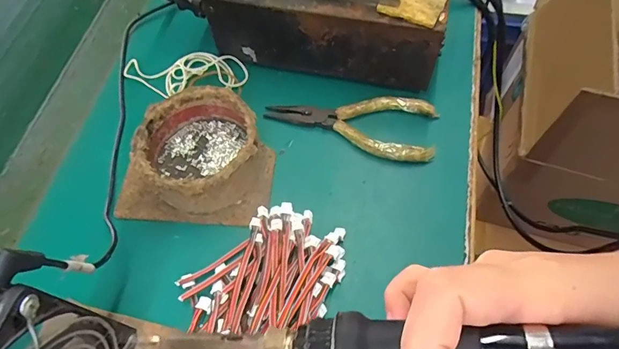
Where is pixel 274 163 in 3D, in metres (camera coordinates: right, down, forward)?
(-0.026, -0.008, 0.325)

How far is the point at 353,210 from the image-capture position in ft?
1.00

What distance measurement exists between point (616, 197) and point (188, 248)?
65.2 centimetres

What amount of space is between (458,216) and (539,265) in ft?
0.53

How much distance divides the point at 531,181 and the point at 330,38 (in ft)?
1.65

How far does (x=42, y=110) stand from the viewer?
35.5cm

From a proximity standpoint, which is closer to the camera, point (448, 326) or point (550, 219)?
point (448, 326)

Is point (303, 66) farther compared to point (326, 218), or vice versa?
point (303, 66)

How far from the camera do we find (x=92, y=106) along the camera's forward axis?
0.35 meters

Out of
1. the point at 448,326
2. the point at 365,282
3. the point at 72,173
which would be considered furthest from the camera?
the point at 72,173

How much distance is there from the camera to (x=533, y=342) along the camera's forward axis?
13.6cm

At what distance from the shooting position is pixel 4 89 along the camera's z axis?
1.221ft

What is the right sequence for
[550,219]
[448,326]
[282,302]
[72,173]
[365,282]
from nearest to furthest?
[448,326]
[282,302]
[365,282]
[72,173]
[550,219]

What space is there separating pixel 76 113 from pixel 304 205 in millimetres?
200

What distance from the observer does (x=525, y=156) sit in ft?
2.09

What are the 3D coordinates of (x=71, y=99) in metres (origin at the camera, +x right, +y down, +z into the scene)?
(-0.196, -0.062, 0.354)

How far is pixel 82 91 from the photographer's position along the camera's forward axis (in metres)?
0.35

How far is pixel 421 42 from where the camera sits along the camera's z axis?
0.995ft

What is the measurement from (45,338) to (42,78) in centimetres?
24.9

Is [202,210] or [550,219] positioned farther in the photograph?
[550,219]

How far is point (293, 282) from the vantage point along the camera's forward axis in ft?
0.87

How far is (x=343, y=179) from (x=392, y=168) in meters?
0.04

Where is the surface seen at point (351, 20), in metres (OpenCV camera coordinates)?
(0.029, -0.108, 0.301)
